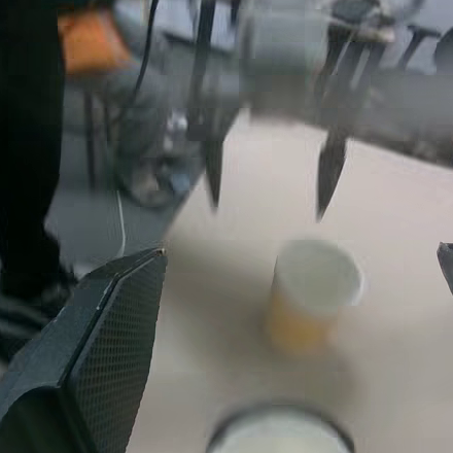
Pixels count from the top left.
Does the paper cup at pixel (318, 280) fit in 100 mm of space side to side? yes
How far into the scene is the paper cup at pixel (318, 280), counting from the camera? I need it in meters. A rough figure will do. 0.32 m
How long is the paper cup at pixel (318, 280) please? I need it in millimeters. 98 mm
